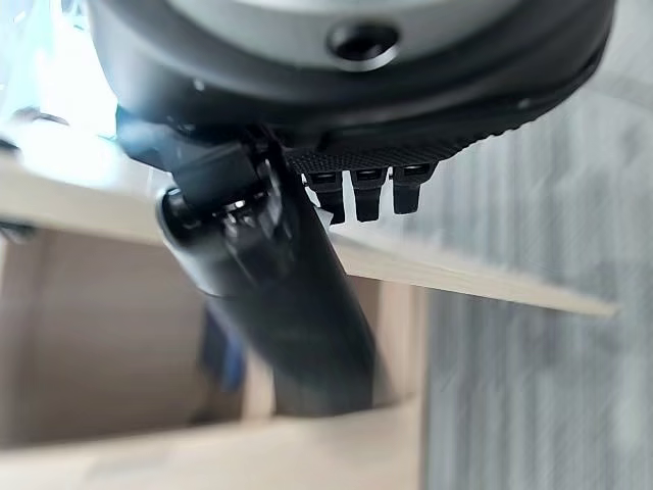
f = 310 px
1. How far off is the surface at (x=455, y=209) from whoever took this picture?
A) 79.8cm
B) 142.6cm
C) 44.7cm
D) 25.0cm
A)
2. Has the surface at (x=398, y=255) got more than 9cm of space between it and the camera?
A) Yes
B) No
A)
3. Can you tell how far the surface at (x=459, y=142) is from the camera?
A) 5.8cm
B) 3.5cm
A)
